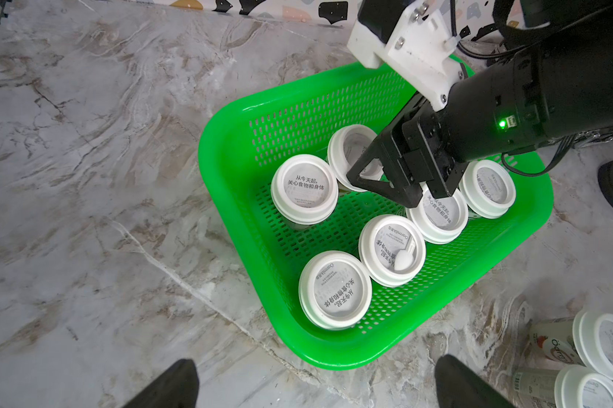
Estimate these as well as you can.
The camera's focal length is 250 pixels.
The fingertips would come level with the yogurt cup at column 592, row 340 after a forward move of 13 cm.
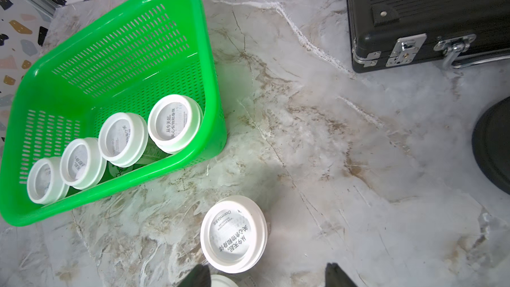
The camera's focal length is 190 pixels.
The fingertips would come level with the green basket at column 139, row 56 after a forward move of 32 cm.
